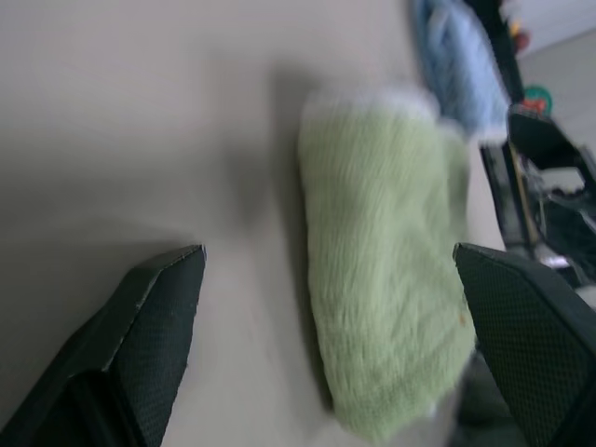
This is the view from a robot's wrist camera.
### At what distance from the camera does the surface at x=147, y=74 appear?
It's roughly 9.7 cm from the lens.

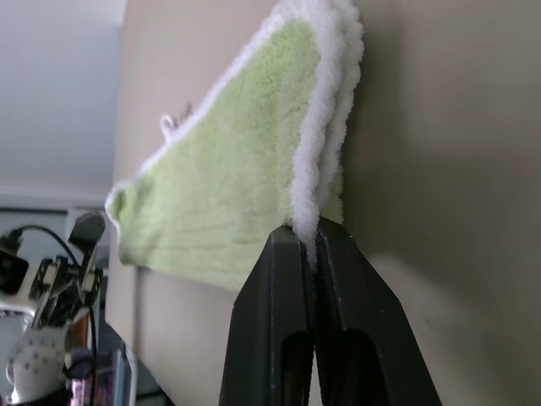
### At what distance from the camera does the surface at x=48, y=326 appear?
It's roughly 35.4 cm from the lens.

